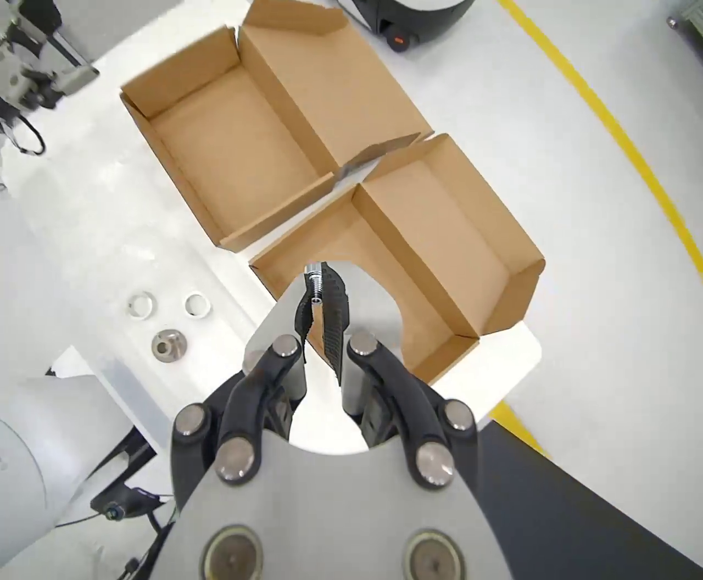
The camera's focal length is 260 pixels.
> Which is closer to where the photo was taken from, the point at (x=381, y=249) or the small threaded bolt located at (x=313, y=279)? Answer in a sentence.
The small threaded bolt located at (x=313, y=279) sits closer.
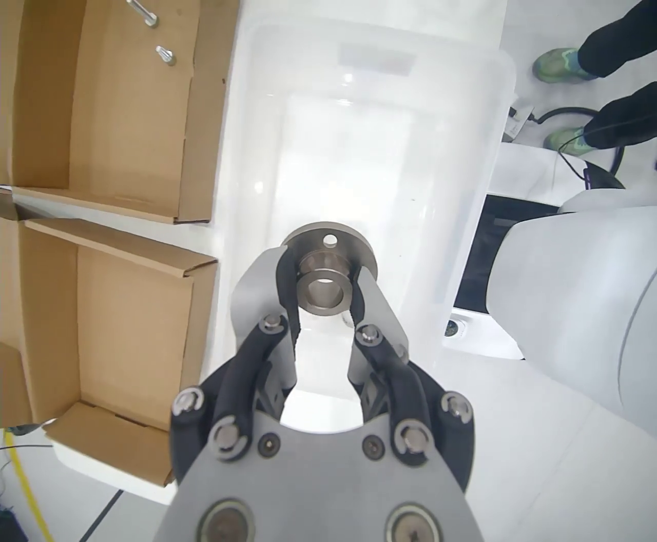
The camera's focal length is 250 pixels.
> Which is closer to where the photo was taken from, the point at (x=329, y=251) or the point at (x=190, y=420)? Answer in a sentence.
The point at (x=190, y=420) sits closer.
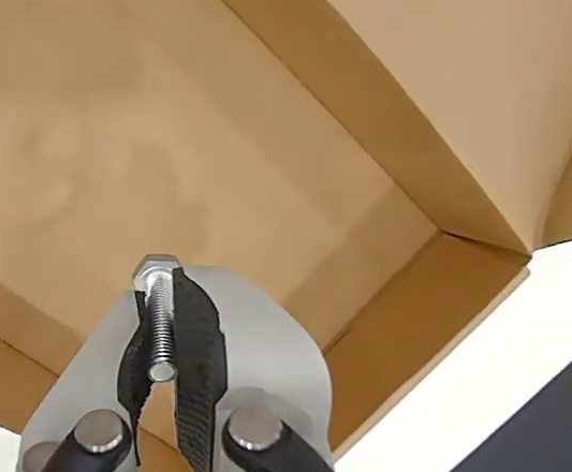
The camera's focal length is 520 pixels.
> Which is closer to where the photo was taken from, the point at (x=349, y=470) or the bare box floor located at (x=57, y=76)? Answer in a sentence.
The bare box floor located at (x=57, y=76) sits closer.
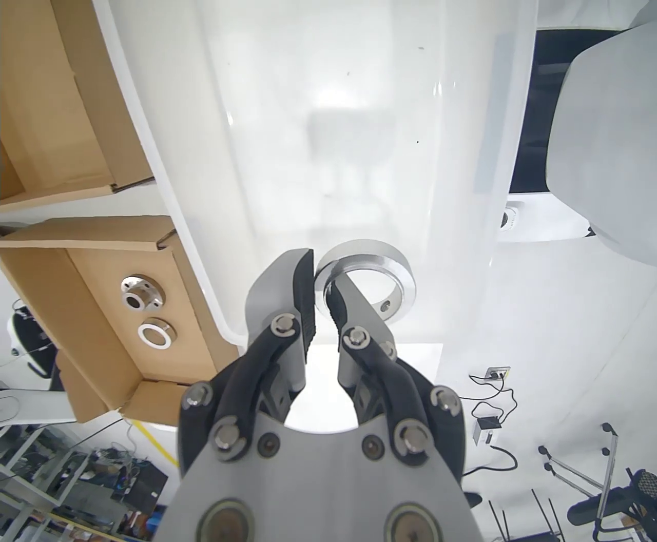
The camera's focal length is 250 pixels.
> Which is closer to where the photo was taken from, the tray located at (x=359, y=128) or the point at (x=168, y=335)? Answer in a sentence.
The tray located at (x=359, y=128) sits closer.
